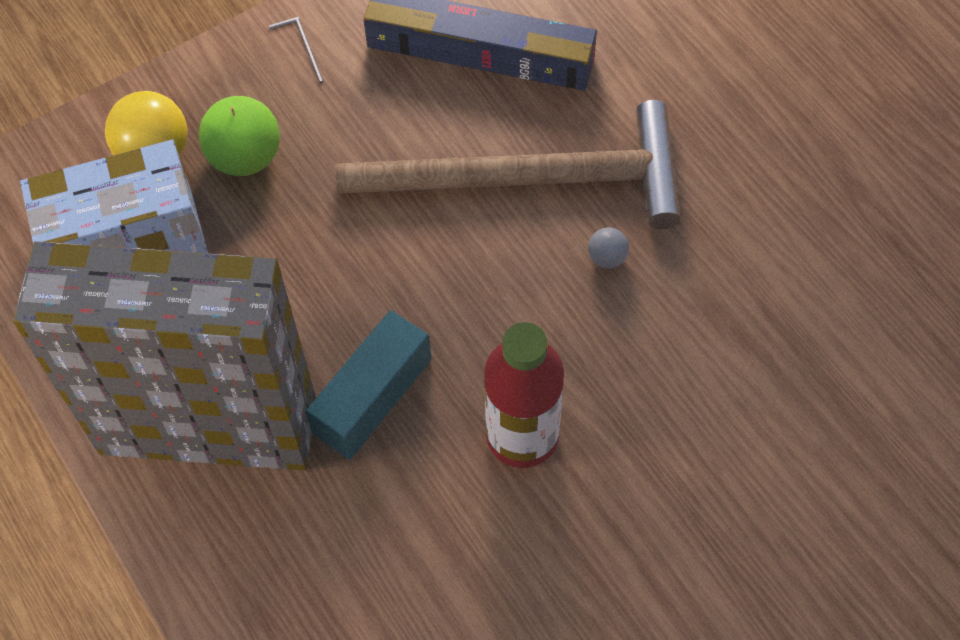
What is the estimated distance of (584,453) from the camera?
1.132 meters

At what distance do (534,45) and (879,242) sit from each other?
0.329 metres

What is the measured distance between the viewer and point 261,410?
1.031m

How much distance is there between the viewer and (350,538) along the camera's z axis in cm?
110.4

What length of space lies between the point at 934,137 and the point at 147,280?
26.89 inches

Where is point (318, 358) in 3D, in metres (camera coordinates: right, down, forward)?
(-0.127, 0.030, 1.172)

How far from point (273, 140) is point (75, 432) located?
283 mm

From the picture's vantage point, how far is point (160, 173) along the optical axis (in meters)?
1.162

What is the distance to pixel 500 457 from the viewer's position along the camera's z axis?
44.26 inches

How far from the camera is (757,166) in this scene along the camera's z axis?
1247 mm

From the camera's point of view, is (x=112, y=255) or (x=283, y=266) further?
(x=283, y=266)

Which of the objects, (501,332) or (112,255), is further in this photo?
(501,332)

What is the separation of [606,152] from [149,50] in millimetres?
1405

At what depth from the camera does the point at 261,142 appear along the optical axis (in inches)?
47.62

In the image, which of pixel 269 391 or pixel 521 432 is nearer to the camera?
pixel 269 391

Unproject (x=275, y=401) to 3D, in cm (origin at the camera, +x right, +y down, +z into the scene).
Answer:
(-13.9, 5.6, 101.5)

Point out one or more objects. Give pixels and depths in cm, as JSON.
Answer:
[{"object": "block", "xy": [369, 384], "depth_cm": 111.1}, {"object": "hex key", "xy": [305, 42], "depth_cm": 131.0}]

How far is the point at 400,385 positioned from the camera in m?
1.137
